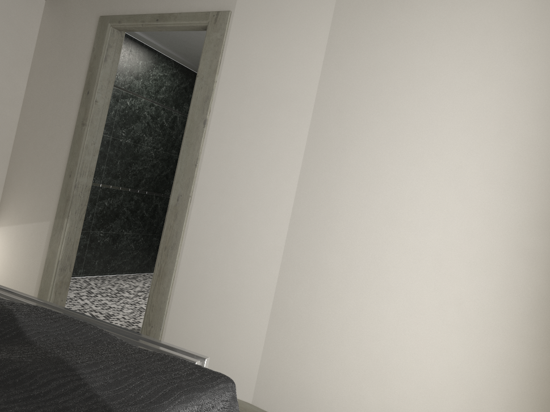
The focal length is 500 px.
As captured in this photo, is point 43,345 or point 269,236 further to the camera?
point 269,236

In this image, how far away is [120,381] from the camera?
48.7 inches

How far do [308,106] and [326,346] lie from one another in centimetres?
149

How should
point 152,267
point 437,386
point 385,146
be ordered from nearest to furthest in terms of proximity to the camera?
1. point 437,386
2. point 385,146
3. point 152,267

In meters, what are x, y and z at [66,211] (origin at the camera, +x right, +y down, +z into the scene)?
(-1.68, 0.05, 4.34)

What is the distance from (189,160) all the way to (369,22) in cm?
153

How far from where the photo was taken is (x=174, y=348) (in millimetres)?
2271

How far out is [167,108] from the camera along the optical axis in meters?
6.66

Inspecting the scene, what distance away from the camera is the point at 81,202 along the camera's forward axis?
173 inches

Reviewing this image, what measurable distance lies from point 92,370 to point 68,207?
11.0 ft

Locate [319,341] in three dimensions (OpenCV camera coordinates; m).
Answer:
(0.26, 0.81, 2.94)

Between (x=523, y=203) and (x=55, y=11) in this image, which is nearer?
(x=523, y=203)

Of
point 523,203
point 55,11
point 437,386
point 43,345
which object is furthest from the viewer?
point 55,11

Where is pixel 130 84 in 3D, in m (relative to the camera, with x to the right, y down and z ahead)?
(-1.66, -1.42, 6.05)

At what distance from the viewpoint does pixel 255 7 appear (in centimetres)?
343

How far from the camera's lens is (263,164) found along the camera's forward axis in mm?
3293

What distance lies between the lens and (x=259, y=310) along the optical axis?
3.21m

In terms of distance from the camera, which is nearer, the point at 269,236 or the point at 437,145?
the point at 437,145

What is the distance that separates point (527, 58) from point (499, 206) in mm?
779

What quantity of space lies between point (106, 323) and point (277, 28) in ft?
6.89

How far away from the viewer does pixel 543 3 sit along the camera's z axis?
238 centimetres

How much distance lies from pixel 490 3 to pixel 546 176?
1006 millimetres

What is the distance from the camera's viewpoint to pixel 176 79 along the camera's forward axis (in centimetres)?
671
